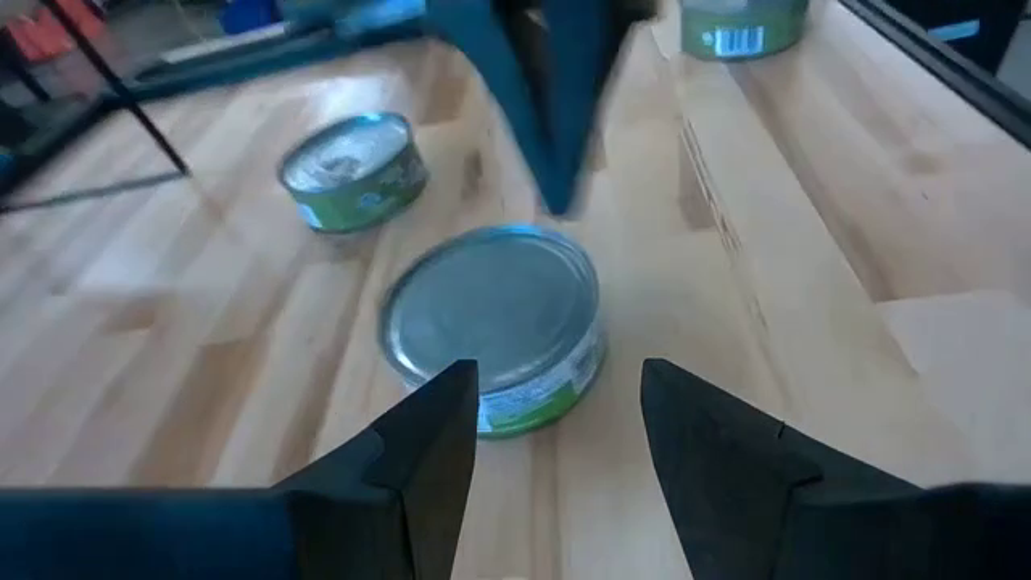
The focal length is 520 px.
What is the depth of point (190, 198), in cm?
39.4
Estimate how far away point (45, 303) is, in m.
0.336
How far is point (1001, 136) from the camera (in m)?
0.242
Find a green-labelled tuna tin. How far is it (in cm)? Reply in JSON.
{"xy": [492, 303], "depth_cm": 18.8}
